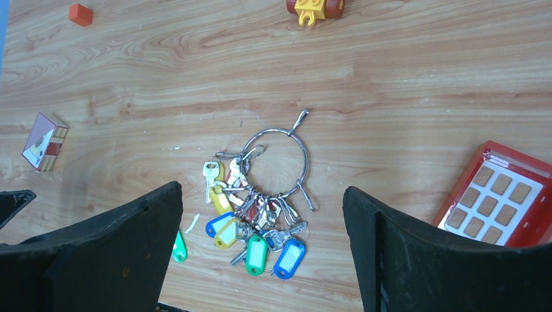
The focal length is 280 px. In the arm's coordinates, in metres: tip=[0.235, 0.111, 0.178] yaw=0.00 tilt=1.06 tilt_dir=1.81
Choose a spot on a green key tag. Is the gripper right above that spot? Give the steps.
Green key tag: pixel (258, 246)
Spot straight below the gripper: (329, 190)
Error right in the picture ≈ -0.080 m
Error up in the picture ≈ -0.063 m
Picture right, in the arm's axes = (cos(yaw), sin(yaw)) = (cos(0.00), sin(0.00)) = (1.000, 0.000)
Picture up, in the arm's axes = (-sin(yaw), cos(yaw)) = (0.000, 1.000)
Move = error right · picture right + error up · picture up = -0.080 · (1.000, 0.000) + (-0.063) · (0.000, 1.000) = (-0.080, -0.063) m
Goal = tip + move = (0.235, 0.111) + (-0.080, -0.063) = (0.155, 0.048) m
Distance to move = √((-0.080)² + (-0.063)²) = 0.102 m
Lined up (within 0.02 m)? 0.102 ≥ 0.02, so no
